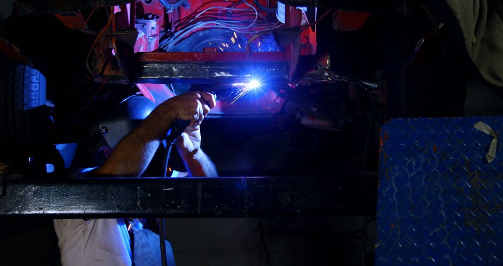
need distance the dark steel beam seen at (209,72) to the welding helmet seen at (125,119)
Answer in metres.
around 0.39 meters
